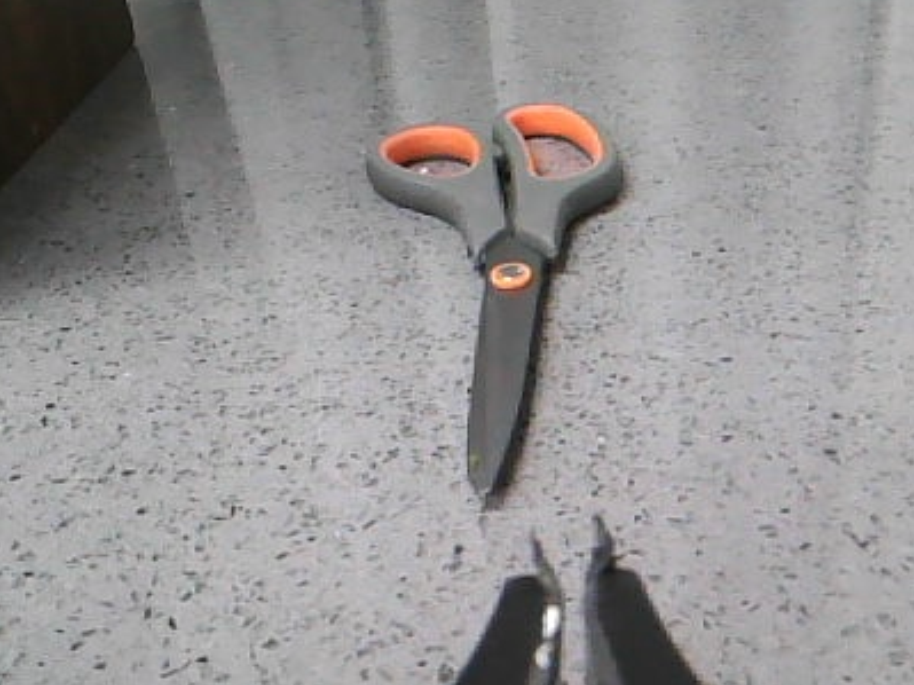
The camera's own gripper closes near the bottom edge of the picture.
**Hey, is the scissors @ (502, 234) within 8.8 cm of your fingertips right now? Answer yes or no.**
no

